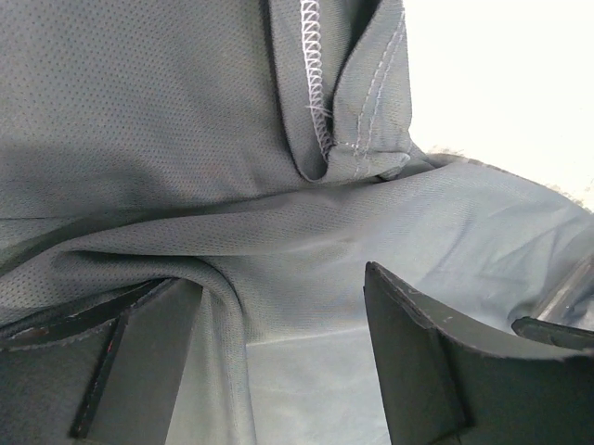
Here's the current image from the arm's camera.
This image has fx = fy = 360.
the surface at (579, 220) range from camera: 336 millimeters
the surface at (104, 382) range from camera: 76 millimeters
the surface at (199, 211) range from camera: 133 millimeters
